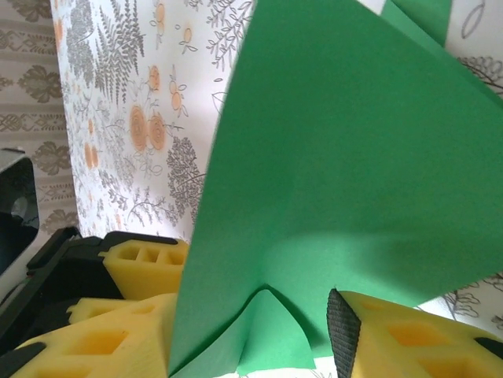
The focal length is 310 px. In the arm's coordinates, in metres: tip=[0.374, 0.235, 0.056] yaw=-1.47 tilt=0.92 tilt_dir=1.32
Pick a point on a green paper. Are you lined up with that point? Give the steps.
Green paper: pixel (383, 214)
Spot straight below the gripper: (322, 276)
Error right in the image ≈ 0.021 m
Error up in the image ≈ 0.026 m
Image right, in the arm's axes = (cos(yaw), sin(yaw)) = (cos(-1.47), sin(-1.47)) = (0.101, -0.995)
Image up, in the arm's axes = (-sin(yaw), cos(yaw)) = (0.995, 0.101)
Move = error right × image right + error up × image up = 0.021 × (0.101, -0.995) + 0.026 × (0.995, 0.101) = (0.028, -0.018) m
New position = tip + move = (0.374, 0.235) + (0.028, -0.018) = (0.402, 0.217) m
Distance to move = √(0.028² + (-0.018)²) = 0.033 m
Lined up (within 0.02 m)? 0.033 ≥ 0.02, so no
